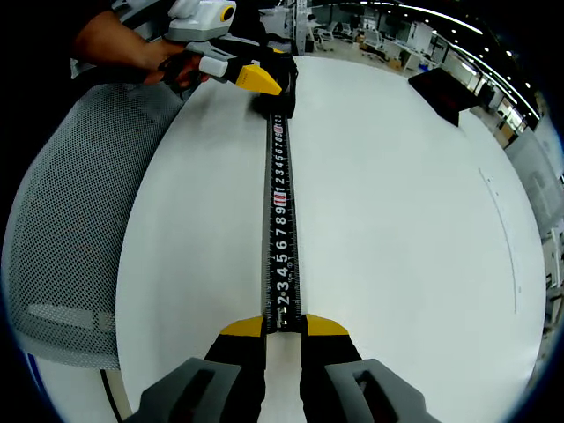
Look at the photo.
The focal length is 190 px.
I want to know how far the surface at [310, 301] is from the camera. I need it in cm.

about 13.0 cm

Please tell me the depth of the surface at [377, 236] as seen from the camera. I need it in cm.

about 15.1 cm

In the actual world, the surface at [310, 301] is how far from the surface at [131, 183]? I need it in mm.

about 270 mm

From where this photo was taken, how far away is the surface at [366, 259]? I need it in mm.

about 143 mm

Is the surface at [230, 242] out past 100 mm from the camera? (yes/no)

yes

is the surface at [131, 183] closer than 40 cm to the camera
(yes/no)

yes

